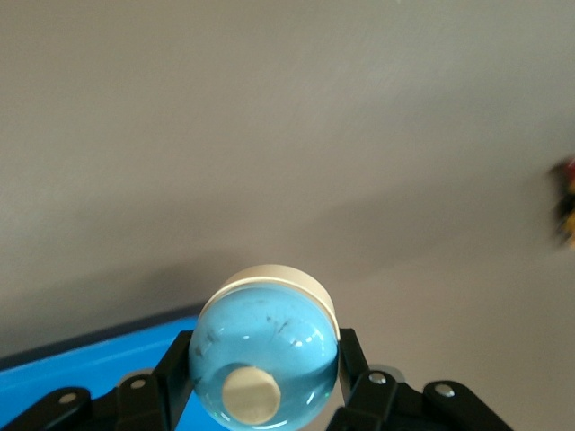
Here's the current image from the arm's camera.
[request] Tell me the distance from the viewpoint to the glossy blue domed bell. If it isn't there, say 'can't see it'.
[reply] About 4.6 in.
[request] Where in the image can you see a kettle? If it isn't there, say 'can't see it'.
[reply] can't see it
